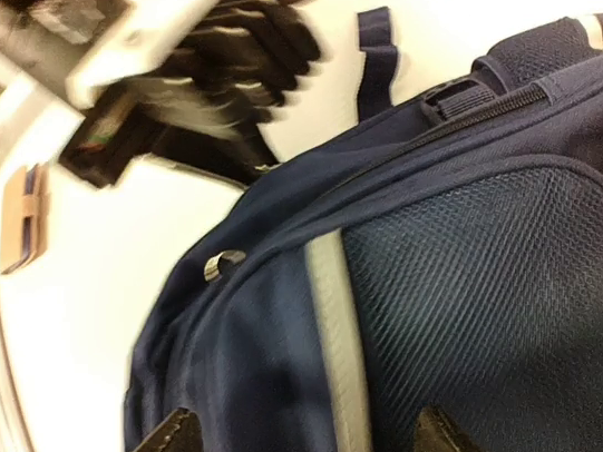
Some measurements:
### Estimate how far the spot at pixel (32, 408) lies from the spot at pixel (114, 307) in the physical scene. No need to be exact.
Approximately 17 centimetres.

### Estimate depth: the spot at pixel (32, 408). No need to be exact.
Approximately 29 centimetres.

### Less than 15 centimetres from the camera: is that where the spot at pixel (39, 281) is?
No.

